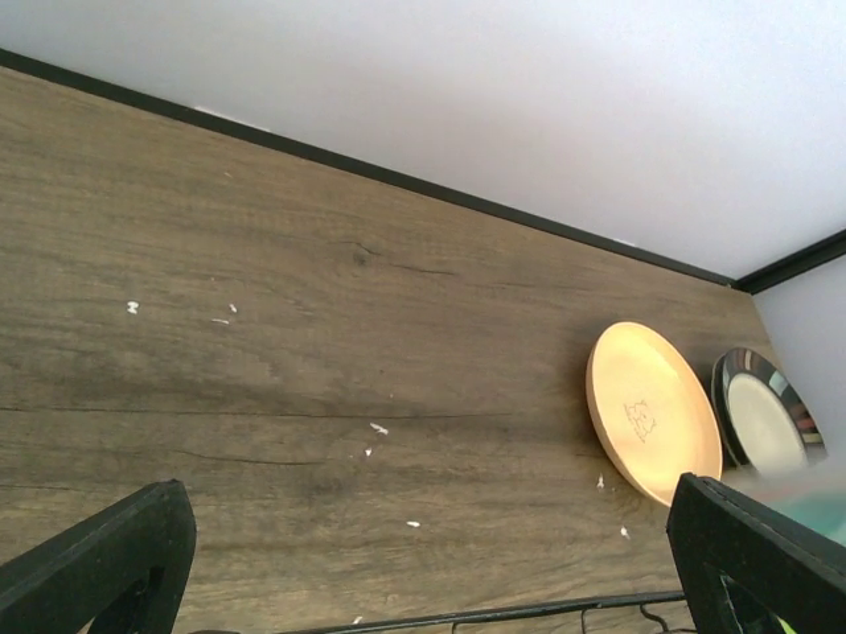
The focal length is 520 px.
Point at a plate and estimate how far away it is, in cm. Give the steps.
Location: (771, 435)
Edge pixels: (728, 351), (787, 469)
Size in pixels = sqrt((787 - 728)**2 + (469 - 351)**2) = 132 px
Actual size ~ 16.6 cm
Distance = focal length * actual size / size in pixels = 520 * 16.6 / 132 = 65.4 cm
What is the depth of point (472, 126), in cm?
50.1
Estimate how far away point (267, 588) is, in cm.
29.6
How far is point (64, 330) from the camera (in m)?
0.294
